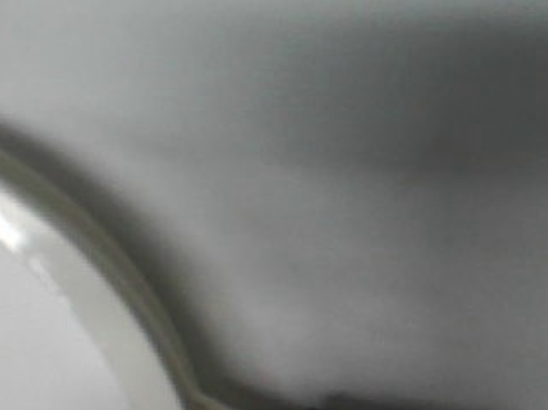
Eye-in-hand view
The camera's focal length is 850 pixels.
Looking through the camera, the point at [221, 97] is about 11 cm away.
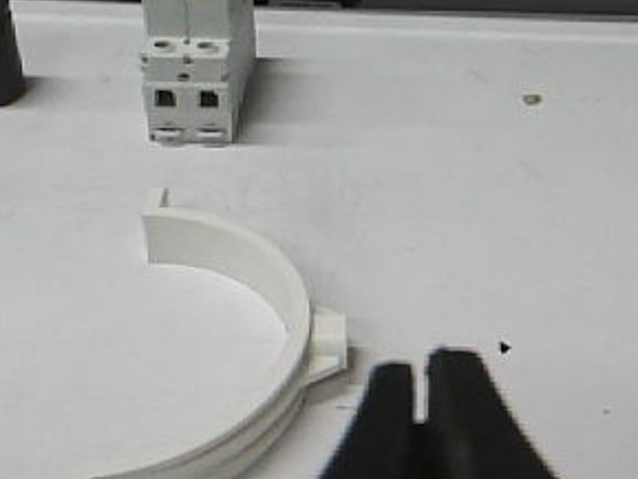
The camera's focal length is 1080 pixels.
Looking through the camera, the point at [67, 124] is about 48 cm away.
